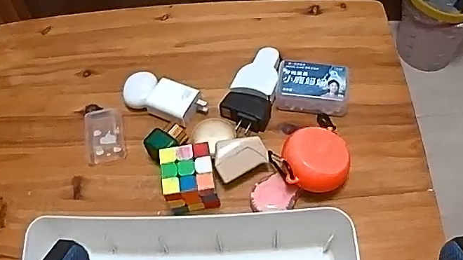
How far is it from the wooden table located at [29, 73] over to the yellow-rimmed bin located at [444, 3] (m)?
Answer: 1.158
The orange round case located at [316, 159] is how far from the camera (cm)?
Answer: 45.2
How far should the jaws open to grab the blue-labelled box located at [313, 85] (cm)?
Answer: 8.5
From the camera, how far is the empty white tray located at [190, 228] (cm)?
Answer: 39.2
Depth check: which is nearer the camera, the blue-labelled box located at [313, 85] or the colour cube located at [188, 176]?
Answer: colour cube
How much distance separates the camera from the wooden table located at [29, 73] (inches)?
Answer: 22.7
